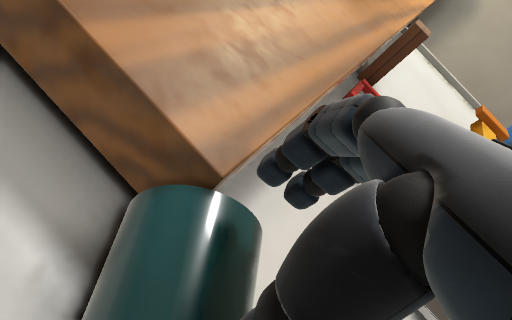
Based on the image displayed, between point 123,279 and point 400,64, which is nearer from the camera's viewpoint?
point 123,279

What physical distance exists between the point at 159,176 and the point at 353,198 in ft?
0.552

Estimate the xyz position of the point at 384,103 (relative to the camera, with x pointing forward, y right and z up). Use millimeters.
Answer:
(111, 40, 18)

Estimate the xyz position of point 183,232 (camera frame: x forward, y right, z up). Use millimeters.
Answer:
(182, -37, -37)

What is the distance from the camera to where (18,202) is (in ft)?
0.734

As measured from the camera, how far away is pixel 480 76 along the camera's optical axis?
2.714 metres

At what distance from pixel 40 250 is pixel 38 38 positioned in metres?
0.132

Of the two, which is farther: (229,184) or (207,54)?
(229,184)

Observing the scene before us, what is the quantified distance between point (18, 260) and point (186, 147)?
0.119 metres

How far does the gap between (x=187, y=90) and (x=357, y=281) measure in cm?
17.8

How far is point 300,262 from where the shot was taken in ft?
0.259

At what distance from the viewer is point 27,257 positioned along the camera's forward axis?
0.210m

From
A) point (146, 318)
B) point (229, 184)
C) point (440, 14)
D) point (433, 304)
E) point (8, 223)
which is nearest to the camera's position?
point (146, 318)

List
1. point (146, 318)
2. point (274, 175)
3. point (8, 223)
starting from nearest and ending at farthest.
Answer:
point (146, 318) < point (274, 175) < point (8, 223)

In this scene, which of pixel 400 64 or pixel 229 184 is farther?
pixel 400 64

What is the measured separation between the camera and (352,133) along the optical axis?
12.0 cm

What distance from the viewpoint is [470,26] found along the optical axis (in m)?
2.614

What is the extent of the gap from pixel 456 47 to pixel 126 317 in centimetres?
315.0

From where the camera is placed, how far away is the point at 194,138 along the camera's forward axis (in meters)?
0.202

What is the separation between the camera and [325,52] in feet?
1.326

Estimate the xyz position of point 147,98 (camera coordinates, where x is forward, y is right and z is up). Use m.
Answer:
(0.200, -0.061, 0.035)

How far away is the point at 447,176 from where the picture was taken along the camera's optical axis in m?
0.065
